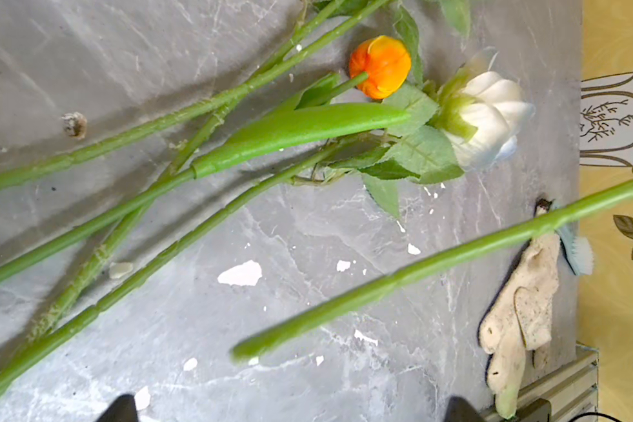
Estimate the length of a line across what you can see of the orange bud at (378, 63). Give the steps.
Physical size: about 3.4 cm
Edge pixels: (364, 42), (396, 90)
Size in pixels = sqrt((396 - 364)^2 + (90 - 42)^2) = 58 px
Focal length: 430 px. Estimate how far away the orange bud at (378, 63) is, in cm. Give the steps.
Depth = focal length * physical size / size in pixels = 430 * 3.4 / 58 = 25.2 cm
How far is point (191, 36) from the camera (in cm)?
20.7
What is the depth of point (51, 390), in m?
0.166
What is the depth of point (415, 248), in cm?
32.7
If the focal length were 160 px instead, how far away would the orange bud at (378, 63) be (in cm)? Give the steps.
Depth = focal length * physical size / size in pixels = 160 * 3.4 / 58 = 9.4 cm
